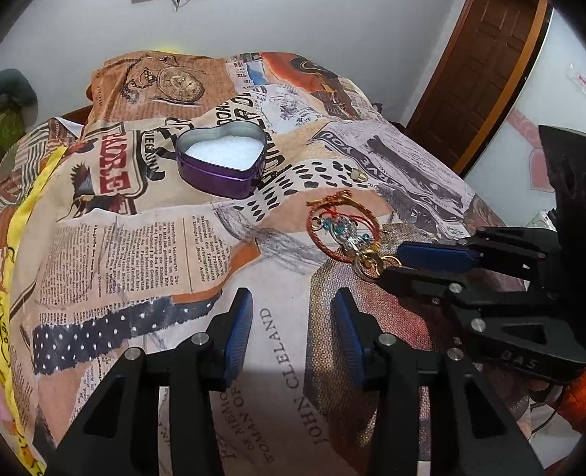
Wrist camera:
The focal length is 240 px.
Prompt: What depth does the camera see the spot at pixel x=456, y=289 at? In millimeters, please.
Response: 95

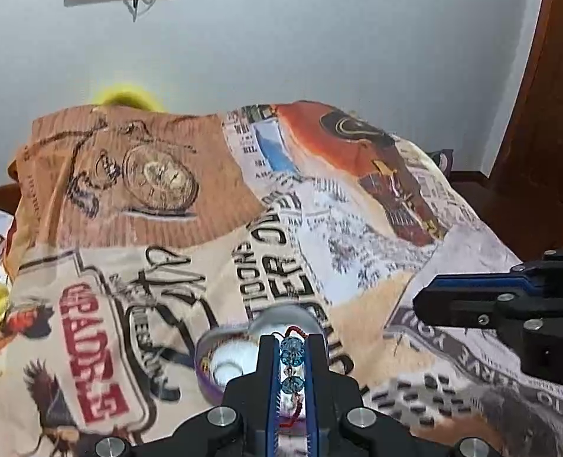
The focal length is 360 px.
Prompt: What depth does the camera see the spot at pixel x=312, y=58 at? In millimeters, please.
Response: 1362

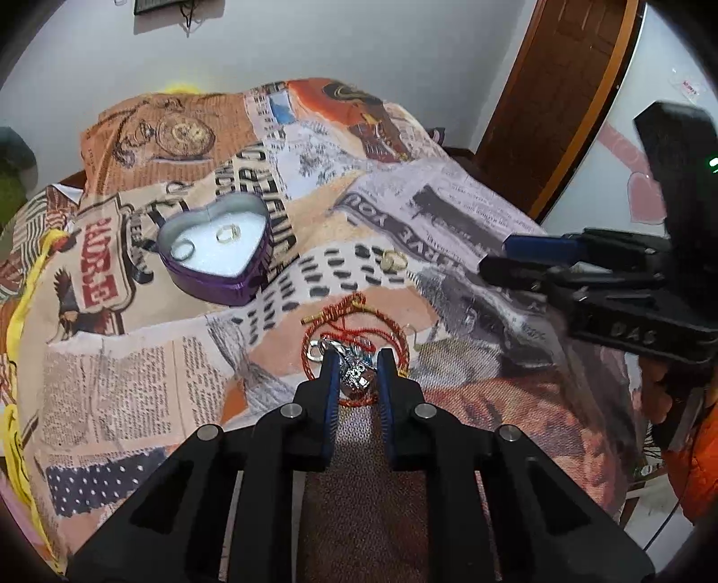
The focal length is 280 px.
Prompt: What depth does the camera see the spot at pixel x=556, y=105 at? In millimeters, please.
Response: 1105

